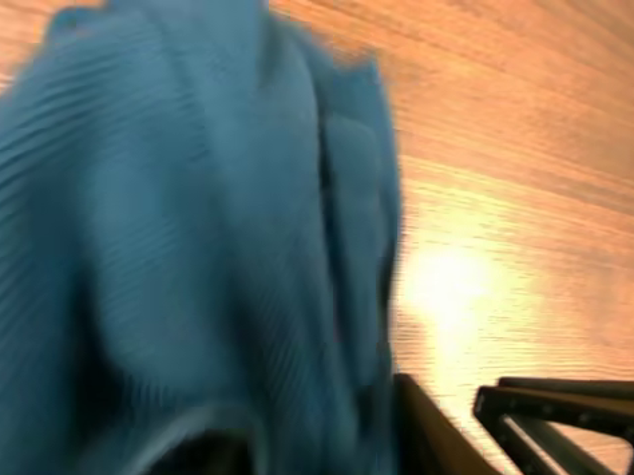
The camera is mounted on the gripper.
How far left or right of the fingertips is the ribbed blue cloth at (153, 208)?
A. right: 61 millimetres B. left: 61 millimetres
B.
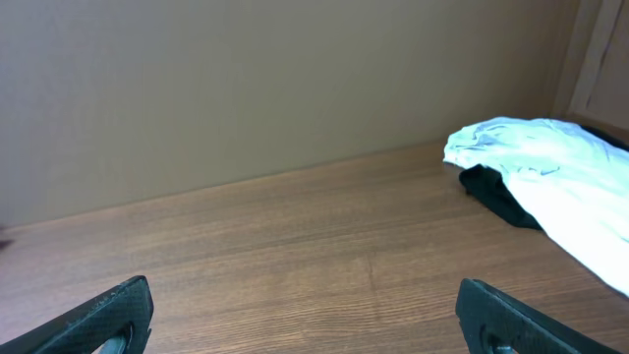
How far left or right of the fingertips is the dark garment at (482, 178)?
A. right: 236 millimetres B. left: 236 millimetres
A.
